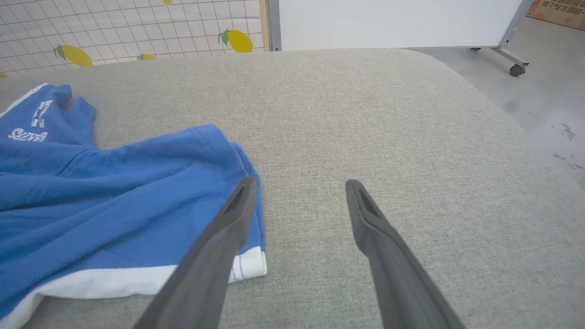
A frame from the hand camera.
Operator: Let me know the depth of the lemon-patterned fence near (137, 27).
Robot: about 728 mm
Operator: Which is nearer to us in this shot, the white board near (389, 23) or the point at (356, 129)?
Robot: the point at (356, 129)
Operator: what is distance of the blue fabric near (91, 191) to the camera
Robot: about 164 mm
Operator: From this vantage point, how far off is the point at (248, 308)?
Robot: about 133 mm
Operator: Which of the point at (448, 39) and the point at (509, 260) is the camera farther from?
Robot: the point at (448, 39)
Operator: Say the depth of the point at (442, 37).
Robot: about 1056 mm
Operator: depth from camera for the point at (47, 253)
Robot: about 131 mm
